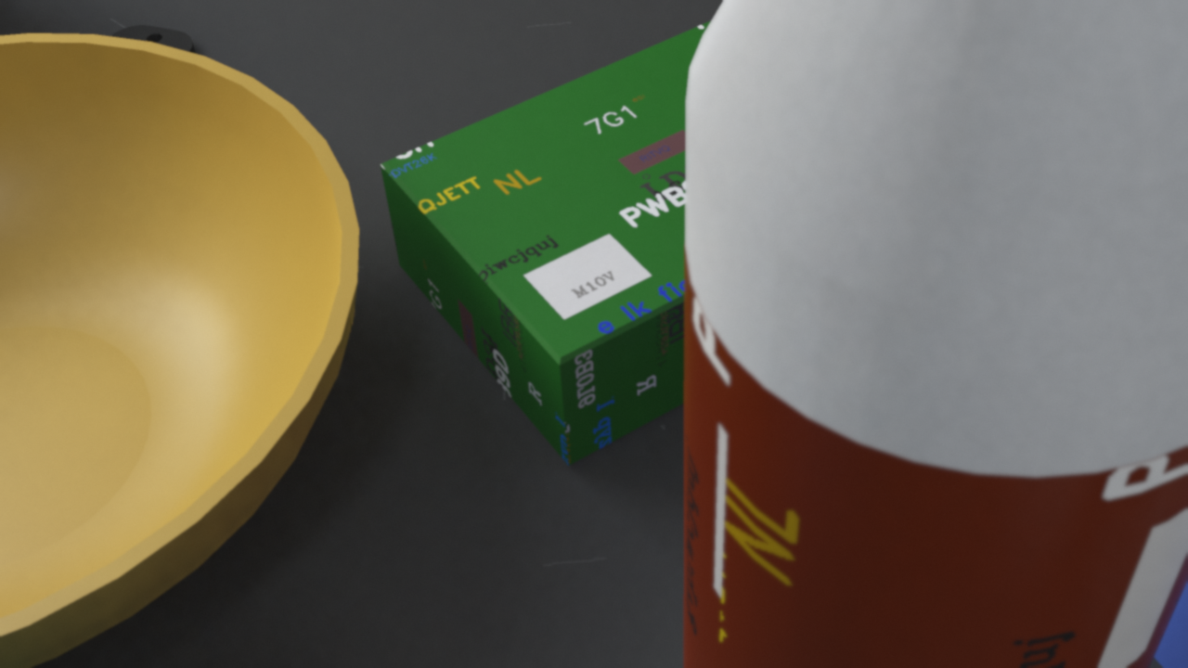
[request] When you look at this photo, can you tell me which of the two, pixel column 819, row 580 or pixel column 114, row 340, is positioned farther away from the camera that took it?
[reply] pixel column 114, row 340
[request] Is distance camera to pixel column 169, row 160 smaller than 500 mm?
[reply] yes
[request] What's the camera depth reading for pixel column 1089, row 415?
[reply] about 122 mm
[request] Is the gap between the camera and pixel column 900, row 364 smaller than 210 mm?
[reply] yes
